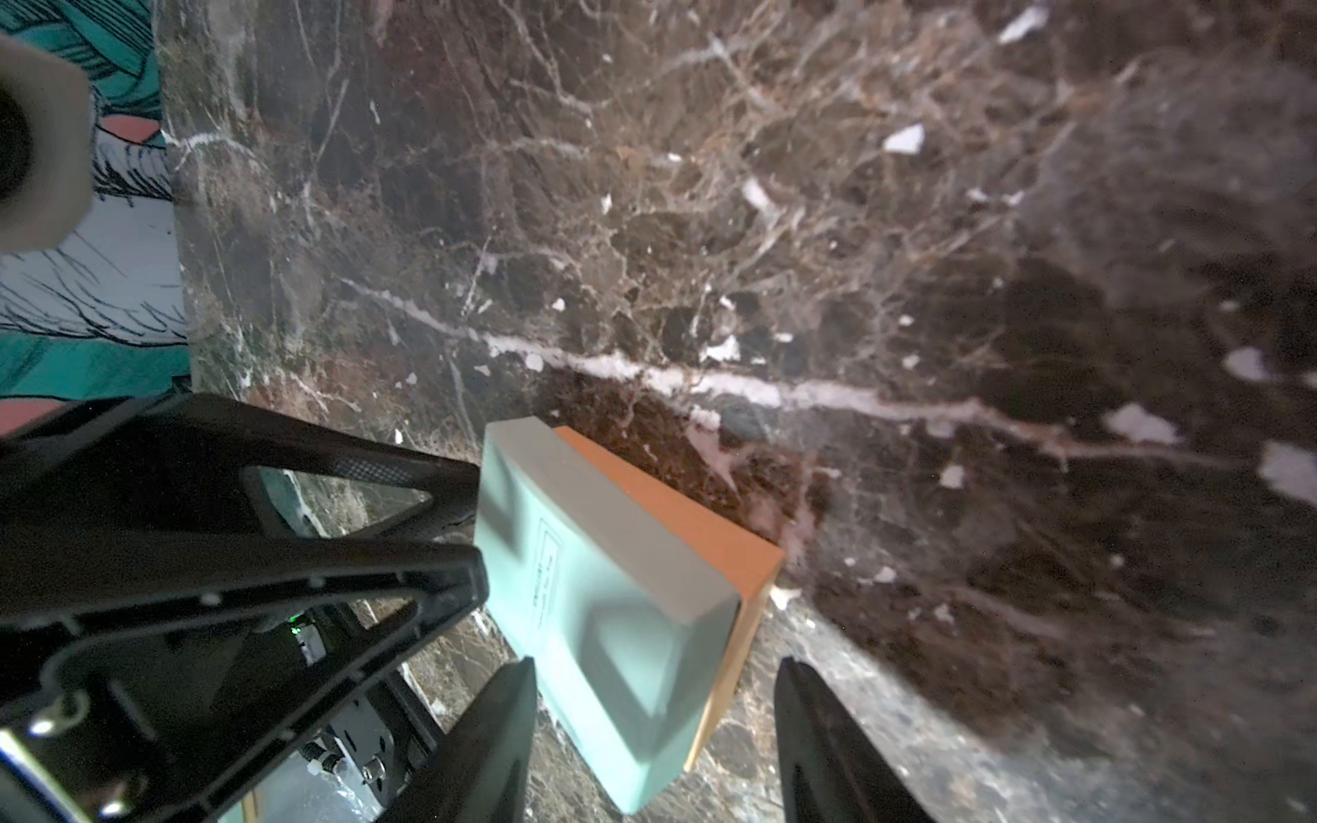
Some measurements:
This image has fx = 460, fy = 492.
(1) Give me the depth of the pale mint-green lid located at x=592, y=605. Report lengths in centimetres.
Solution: ~10 centimetres
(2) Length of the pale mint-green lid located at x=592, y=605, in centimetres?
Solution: ~9 centimetres
